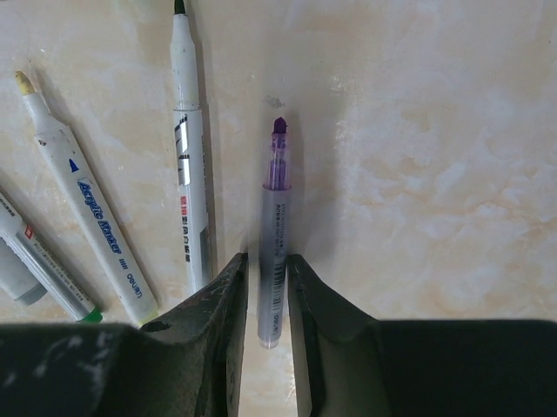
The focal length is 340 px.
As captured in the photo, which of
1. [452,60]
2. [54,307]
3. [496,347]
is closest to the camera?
[496,347]

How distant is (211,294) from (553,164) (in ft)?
0.448

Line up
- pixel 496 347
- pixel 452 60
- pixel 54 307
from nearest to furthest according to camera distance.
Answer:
pixel 496 347, pixel 452 60, pixel 54 307

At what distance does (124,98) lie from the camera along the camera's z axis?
0.123 m

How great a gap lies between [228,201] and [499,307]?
0.451 ft

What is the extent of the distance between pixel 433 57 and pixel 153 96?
9.9 centimetres

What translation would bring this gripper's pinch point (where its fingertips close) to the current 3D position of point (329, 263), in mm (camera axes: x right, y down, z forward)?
(26, 3, 3)

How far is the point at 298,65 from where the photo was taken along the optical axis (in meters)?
0.117

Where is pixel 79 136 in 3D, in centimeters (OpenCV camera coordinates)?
(-7.6, -2.9, 12.9)

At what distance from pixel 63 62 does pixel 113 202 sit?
54 millimetres

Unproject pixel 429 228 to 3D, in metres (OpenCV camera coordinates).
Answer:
(0.064, 0.007, 0.143)

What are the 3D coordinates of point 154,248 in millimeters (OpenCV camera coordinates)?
(-55, 17, 150)

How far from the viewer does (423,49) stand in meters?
0.114

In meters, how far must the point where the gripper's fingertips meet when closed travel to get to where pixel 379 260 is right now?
0.049

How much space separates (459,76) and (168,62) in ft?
0.332

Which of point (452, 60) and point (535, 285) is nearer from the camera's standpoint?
point (452, 60)

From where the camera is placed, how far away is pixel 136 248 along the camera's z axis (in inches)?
5.91

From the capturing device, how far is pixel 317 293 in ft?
0.318

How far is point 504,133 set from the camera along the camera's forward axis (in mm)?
126

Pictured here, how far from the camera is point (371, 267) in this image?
0.152m

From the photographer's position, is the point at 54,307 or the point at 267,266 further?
the point at 54,307

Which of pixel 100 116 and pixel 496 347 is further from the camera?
pixel 100 116

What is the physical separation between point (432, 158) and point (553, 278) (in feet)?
0.284

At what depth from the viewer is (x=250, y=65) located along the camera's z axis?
117 mm

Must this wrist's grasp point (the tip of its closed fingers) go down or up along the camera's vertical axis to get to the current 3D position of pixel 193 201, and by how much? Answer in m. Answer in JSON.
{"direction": "up", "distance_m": 0.024}

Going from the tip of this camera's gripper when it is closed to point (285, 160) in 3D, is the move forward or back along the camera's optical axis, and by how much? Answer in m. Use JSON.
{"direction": "back", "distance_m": 0.022}

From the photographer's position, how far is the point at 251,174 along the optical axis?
0.134m
